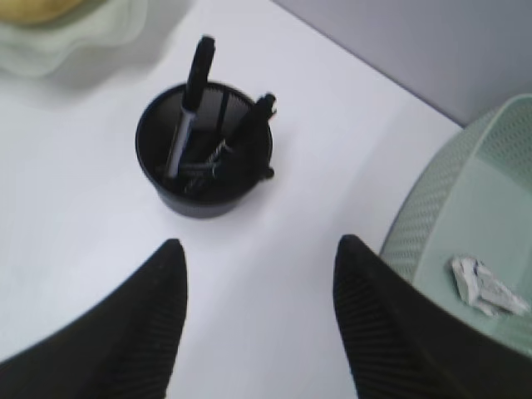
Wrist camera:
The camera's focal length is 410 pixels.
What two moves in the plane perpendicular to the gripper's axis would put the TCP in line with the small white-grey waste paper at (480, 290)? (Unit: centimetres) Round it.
right 19, then down 16
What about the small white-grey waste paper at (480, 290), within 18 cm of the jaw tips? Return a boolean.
false
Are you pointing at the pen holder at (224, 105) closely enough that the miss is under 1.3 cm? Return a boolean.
false
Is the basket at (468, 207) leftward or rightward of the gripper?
right
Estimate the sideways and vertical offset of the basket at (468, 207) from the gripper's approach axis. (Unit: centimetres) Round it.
right 19, then down 10
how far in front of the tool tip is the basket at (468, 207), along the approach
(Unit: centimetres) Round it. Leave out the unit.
23
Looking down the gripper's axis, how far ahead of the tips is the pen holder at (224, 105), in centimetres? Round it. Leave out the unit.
18
